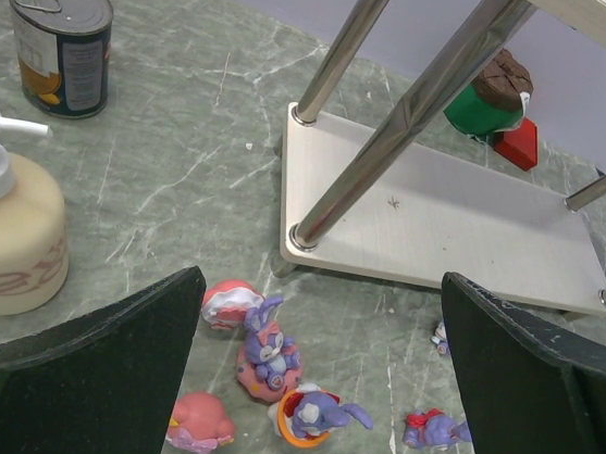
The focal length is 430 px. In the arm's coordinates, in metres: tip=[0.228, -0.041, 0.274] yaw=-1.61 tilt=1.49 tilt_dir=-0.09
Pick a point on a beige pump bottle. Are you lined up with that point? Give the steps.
Beige pump bottle: at (27, 203)
Spot straight below the gripper: (190, 396)
Offset right in the picture ≈ -0.127 m
Offset up in the picture ≈ 0.081 m
Picture right, in the arm's axes = (cos(yaw), sin(yaw)) = (cos(-1.61), sin(-1.61)) = (-0.039, -0.999)
Picture up, in the arm's axes = (-sin(yaw), cos(yaw)) = (0.999, -0.039)
Move = offset right × picture right + offset up × picture up = -0.127 × (-0.039, -0.999) + 0.081 × (0.999, -0.039) = (0.086, 0.124) m
Goal = tip + move = (0.228, -0.041) + (0.086, 0.124) = (0.314, 0.083) m
Length of the move = √(0.086² + 0.124²) = 0.151 m
Lined up (within 0.02 m)? 0.151 ≥ 0.02, so no
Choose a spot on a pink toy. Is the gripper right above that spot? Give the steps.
Pink toy: at (201, 428)
Spot straight below the gripper: (190, 396)
Offset right in the picture ≈ 0.012 m
Offset up in the picture ≈ -0.021 m
Picture right, in the arm's axes = (cos(yaw), sin(yaw)) = (cos(-1.61), sin(-1.61)) = (-0.039, -0.999)
Picture up, in the arm's axes = (-sin(yaw), cos(yaw)) = (0.999, -0.039)
Move = offset right × picture right + offset up × picture up = 0.012 × (-0.039, -0.999) + (-0.021) × (0.999, -0.039) = (-0.021, -0.011) m
Goal = tip + move = (0.228, -0.041) + (-0.021, -0.011) = (0.207, -0.052) m
Length of the move = √((-0.021)² + (-0.011)²) = 0.024 m
Lined up (within 0.02 m)? 0.024 ≥ 0.02, so no
